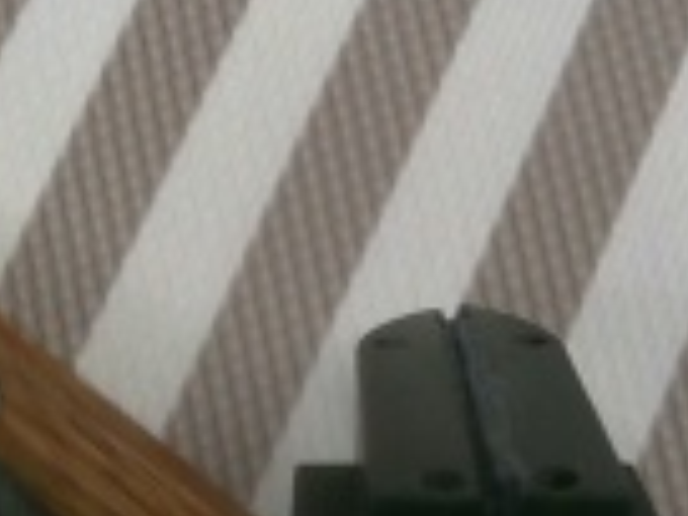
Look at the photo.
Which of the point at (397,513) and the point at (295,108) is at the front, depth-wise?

point at (397,513)

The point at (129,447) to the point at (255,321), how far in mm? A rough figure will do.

19

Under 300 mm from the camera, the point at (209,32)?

yes

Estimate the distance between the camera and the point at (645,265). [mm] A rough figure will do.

112

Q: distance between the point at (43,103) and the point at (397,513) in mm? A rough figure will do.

66

